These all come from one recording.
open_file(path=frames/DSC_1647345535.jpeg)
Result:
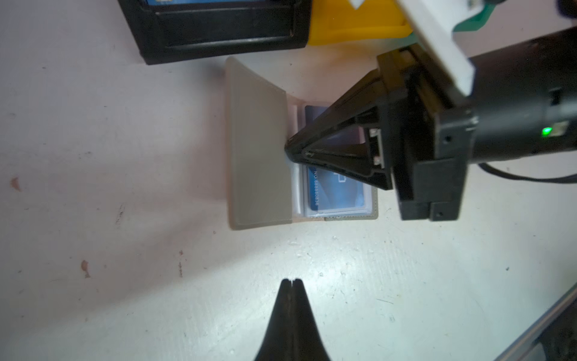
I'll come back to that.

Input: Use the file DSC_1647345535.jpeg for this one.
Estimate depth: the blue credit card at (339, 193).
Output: about 18.0 cm
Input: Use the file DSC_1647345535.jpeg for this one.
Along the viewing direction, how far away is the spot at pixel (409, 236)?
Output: about 21.3 cm
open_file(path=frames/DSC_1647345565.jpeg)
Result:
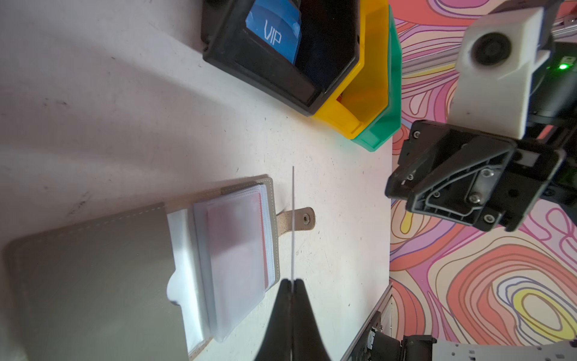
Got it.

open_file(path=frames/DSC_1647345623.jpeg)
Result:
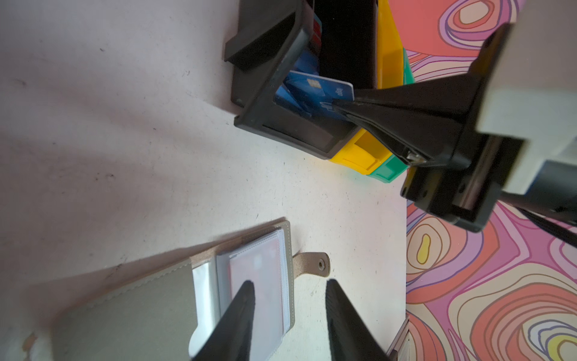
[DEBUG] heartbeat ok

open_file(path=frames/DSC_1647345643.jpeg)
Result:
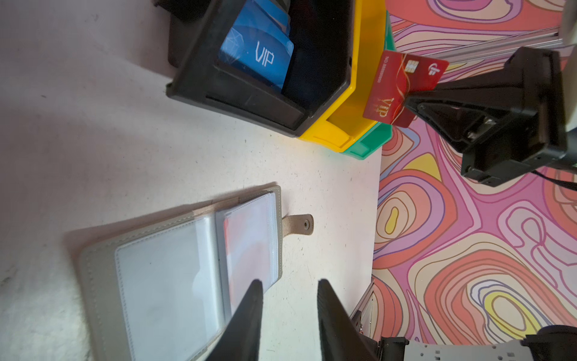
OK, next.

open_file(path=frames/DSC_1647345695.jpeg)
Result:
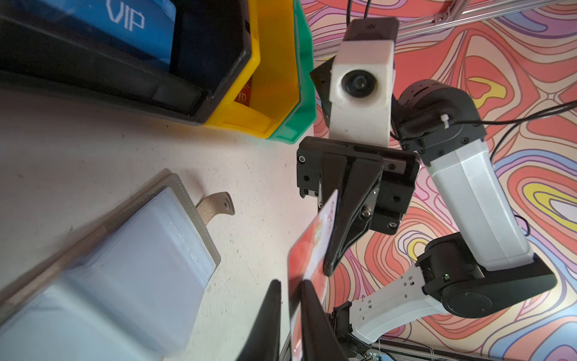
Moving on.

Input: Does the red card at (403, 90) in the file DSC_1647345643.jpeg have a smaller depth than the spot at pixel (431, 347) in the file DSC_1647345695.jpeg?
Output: yes
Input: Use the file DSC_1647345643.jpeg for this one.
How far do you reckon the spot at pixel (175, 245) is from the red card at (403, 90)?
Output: about 23.3 cm
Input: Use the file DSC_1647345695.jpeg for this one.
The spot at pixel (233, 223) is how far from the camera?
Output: about 24.9 cm
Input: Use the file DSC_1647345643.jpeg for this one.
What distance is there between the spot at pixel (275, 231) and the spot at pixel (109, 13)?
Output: about 19.0 cm
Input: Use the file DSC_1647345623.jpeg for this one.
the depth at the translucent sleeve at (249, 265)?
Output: about 15.3 cm
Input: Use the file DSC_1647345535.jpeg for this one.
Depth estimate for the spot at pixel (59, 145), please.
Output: about 13.2 cm
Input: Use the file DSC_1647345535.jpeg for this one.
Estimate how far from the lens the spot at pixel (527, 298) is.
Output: about 26.1 cm
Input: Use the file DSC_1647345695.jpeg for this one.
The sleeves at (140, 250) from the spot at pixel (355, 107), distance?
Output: about 17.1 cm
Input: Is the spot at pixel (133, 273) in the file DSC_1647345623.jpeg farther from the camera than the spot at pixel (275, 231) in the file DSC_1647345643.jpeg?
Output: no
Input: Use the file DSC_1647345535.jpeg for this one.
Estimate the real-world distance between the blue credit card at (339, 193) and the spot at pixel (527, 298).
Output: about 30.8 cm
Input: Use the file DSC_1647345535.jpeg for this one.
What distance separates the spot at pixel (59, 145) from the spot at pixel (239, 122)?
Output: about 12.0 cm
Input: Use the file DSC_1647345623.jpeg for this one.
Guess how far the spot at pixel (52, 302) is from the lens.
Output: about 8.8 cm
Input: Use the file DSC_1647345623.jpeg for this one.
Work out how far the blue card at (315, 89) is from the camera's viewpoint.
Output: about 14.2 cm
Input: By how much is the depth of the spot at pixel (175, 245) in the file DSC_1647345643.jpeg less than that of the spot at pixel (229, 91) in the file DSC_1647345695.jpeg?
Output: 2.4 cm
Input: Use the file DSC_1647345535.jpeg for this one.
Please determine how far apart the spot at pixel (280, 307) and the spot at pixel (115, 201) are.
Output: about 13.6 cm
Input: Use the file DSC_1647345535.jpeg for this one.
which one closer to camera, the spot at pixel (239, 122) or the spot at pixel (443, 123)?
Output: the spot at pixel (443, 123)
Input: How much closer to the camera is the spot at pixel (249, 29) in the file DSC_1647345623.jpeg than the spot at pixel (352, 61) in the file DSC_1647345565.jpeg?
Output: 5.3 cm
